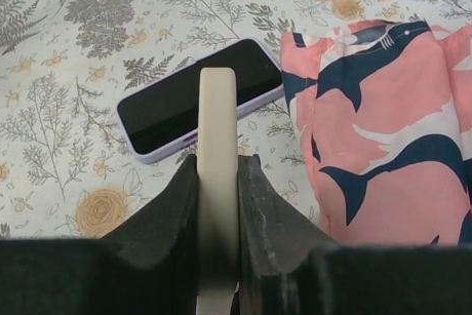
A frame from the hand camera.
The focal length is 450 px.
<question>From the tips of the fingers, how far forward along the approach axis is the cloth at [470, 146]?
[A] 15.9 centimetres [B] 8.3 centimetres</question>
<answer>B</answer>
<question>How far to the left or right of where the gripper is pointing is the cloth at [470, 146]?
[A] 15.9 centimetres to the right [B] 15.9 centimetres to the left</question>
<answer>A</answer>
